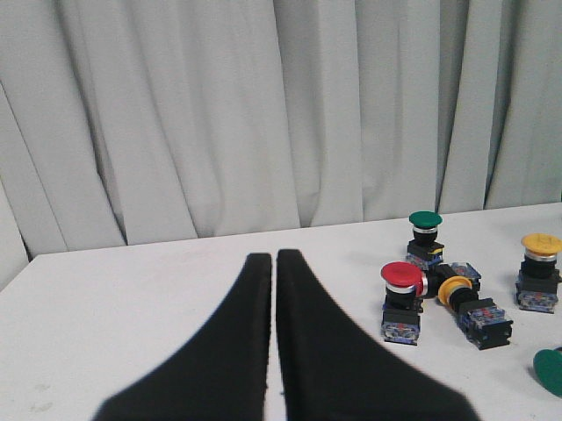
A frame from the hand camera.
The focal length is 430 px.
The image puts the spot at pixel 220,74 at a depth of 23.9 in.
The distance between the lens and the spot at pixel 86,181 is 25.6 in.
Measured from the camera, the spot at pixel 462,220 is 26.4 in away.
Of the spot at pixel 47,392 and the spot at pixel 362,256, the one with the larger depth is the spot at pixel 362,256.
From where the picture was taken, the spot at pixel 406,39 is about 23.5 in away.
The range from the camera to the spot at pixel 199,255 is 26.1 in.
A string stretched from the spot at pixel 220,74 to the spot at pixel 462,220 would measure 16.8 in.
